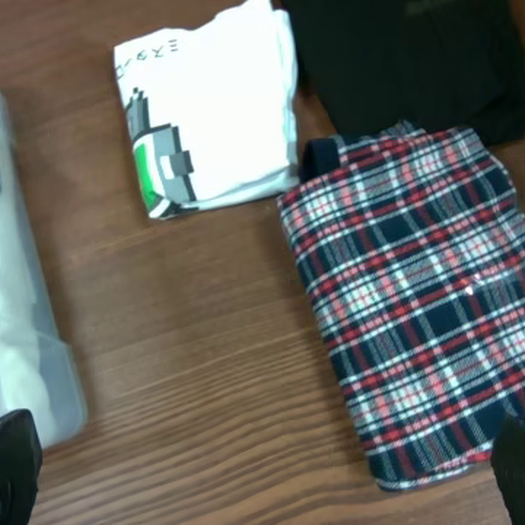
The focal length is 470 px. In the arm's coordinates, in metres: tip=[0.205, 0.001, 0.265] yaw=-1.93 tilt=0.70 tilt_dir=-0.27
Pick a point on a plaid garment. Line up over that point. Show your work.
Plaid garment: pixel (461, 347)
Going straight down, the gripper lands at: (306, 403)
Gap right in the image ~ 0.107 m
Gap up in the image ~ 0.039 m
Image right, in the arm's axes = (cos(yaw), sin(yaw)) = (cos(-1.93), sin(-1.93)) = (-0.352, -0.936)
Image up, in the arm's axes = (-sin(yaw), cos(yaw)) = (0.936, -0.352)
Move = gap right * image right + gap up * image up = 0.107 * (-0.352, -0.936) + 0.039 * (0.936, -0.352) = (-0.001, -0.114) m
Goal = tip + move = (0.205, 0.001) + (-0.001, -0.114) = (0.204, -0.113) m
Distance to move = sqrt((-0.001)**2 + (-0.114)**2) = 0.114 m
Lined up to begin with (within 0.02 m)? 0.114 >= 0.02, so no
